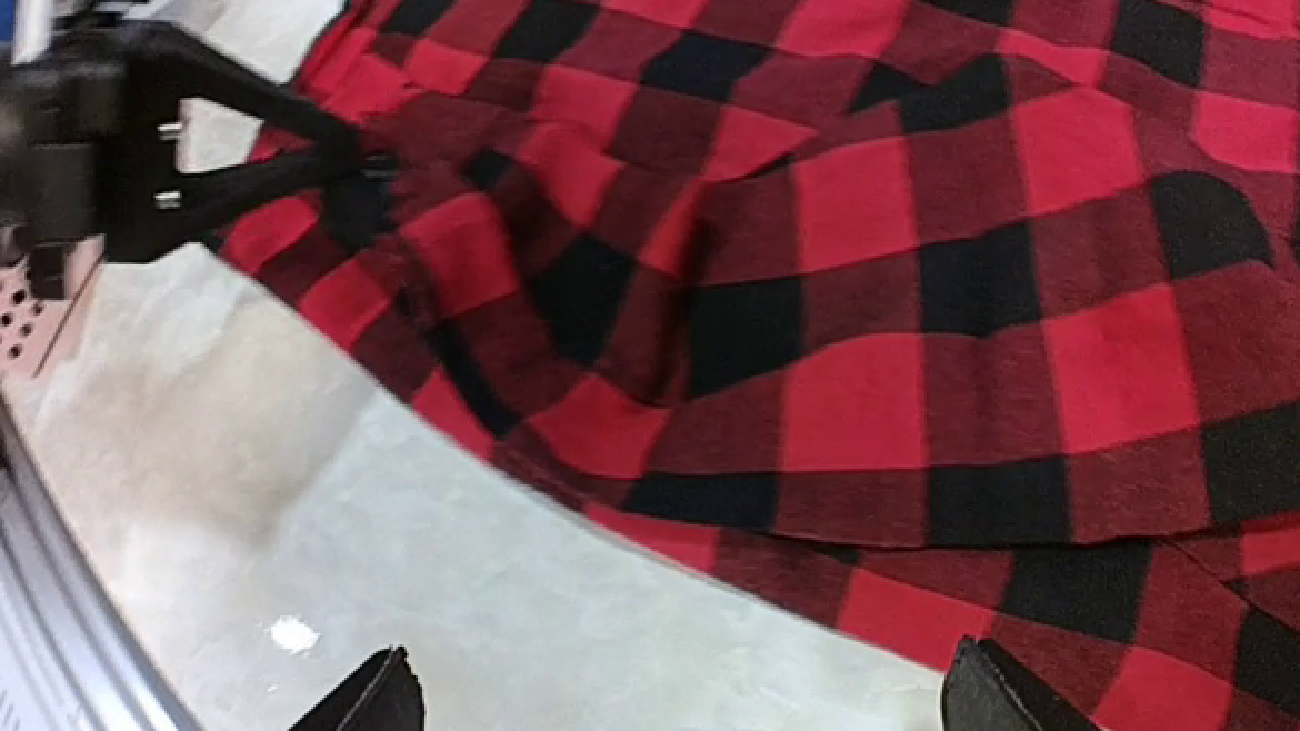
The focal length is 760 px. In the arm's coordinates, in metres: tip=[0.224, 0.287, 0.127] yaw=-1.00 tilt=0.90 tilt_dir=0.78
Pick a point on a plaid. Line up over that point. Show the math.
Plaid: at (885, 212)
Going straight down, the gripper lands at: (789, 662)
Gap right in the picture ≈ 0.041 m
Gap up in the picture ≈ 0.136 m
Picture right, in the arm's axes = (cos(yaw), sin(yaw)) = (cos(-1.00), sin(-1.00)) = (0.540, -0.841)
Picture up, in the arm's axes = (-sin(yaw), cos(yaw)) = (0.841, 0.540)
Move = gap right × picture right + gap up × picture up = 0.041 × (0.540, -0.841) + 0.136 × (0.841, 0.540) = (0.137, 0.039) m
Target = tip + move = (0.224, 0.287) + (0.137, 0.039) = (0.361, 0.326) m
Distance to move = √(0.137² + 0.039²) = 0.142 m
Already lined up (within 0.02 m)? 0.142 ≥ 0.02, so no
